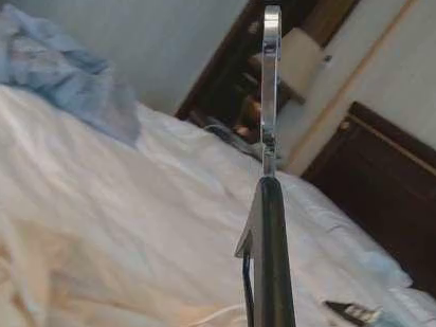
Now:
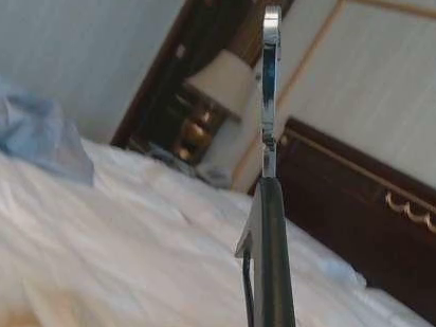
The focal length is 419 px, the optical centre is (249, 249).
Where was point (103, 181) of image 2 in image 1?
[147, 144]
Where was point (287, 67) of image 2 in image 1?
[357, 50]
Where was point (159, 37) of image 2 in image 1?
[234, 12]
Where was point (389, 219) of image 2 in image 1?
out of view
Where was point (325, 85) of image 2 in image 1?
[396, 71]
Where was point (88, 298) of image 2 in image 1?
[92, 247]
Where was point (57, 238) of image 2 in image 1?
[79, 188]
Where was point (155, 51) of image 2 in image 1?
[228, 26]
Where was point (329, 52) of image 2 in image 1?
[406, 36]
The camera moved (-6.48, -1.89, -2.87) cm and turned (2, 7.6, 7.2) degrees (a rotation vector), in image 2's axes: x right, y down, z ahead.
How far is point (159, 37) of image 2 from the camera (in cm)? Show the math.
In image 1: (234, 12)
Lens distortion: small
With the camera's turn undone = (234, 12) rotated by (-2, -7.6, -7.2) degrees = (150, 34)
Disparity in x = 150 - 159 = -9 px, too small to triangulate
Depth ≈ 352.9 cm
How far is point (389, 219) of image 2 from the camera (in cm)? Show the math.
In image 1: out of view, so can't triangulate
Depth ≈ 201.5 cm
